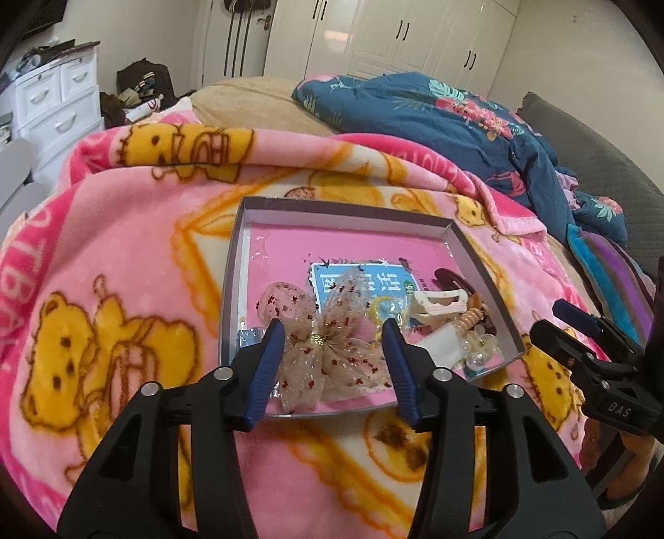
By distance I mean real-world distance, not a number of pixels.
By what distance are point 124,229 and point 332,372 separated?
285 millimetres

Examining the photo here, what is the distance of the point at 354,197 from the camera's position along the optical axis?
1.286 feet

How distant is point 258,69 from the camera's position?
2.204 m

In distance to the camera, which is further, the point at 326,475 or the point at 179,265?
the point at 179,265

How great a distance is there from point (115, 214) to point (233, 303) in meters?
0.208

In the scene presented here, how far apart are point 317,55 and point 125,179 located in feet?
7.957

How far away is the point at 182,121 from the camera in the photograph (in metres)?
0.386

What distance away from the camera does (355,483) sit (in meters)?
0.139

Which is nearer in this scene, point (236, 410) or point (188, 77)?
point (236, 410)

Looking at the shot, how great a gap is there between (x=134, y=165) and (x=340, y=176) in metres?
0.333

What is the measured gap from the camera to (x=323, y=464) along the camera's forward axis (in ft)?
0.484

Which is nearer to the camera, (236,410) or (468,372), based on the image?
(236,410)

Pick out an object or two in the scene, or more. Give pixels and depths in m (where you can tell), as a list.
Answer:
- grey-rimmed tray (340, 207): 0.311 m
- pink blanket (103, 257)

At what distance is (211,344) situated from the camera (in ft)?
0.632

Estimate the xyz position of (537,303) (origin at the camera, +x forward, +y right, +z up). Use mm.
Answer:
(329, 351, -66)

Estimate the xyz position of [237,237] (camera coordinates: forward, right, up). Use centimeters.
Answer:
(24.6, -9.6, 2.8)

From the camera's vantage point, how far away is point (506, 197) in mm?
509

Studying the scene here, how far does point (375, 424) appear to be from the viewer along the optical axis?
0.587ft
